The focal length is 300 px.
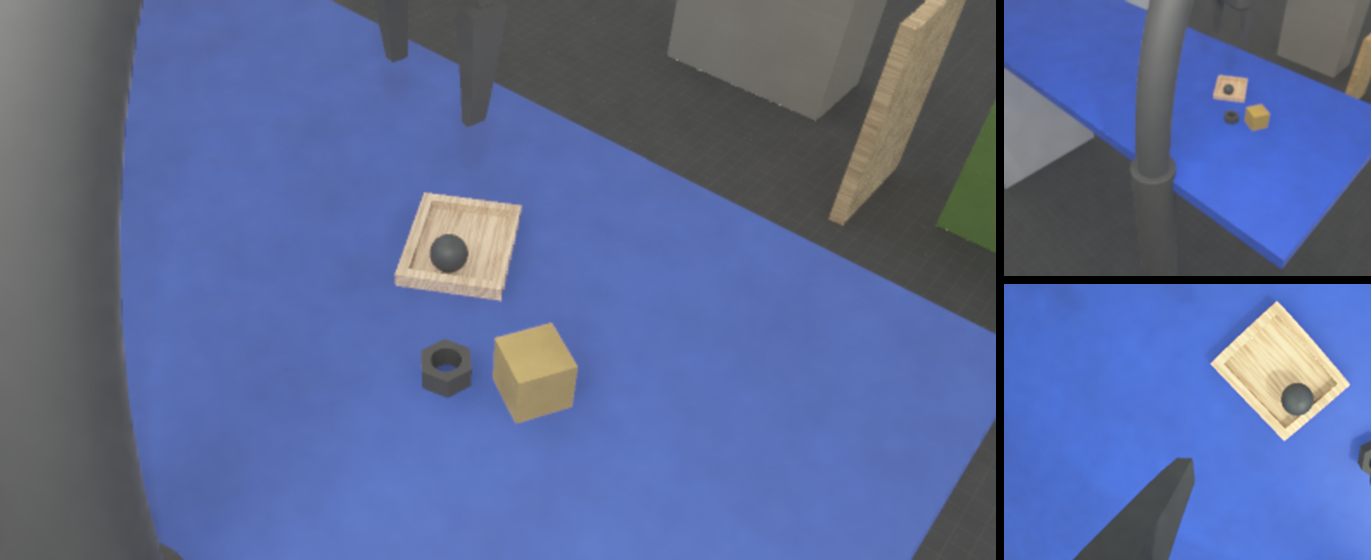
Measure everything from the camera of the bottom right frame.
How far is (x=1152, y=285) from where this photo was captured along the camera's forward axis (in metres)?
0.26

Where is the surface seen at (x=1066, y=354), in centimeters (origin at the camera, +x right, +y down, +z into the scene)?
(-13.5, -6.9, 30.4)

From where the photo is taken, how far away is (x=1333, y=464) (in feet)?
0.86

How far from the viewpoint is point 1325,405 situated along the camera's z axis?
247 mm

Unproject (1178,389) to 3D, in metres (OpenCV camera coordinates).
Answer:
(-0.008, -0.030, 0.280)

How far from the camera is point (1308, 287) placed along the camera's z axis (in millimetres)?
219

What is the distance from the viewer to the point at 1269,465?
0.920 ft

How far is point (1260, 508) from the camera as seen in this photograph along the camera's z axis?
299 millimetres

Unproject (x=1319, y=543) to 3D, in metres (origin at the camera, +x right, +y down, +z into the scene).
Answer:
(0.143, 0.142, 0.296)

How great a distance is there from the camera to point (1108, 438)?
32.0 centimetres

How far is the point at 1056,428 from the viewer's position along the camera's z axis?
33.8 centimetres

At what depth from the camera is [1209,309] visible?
0.25 metres
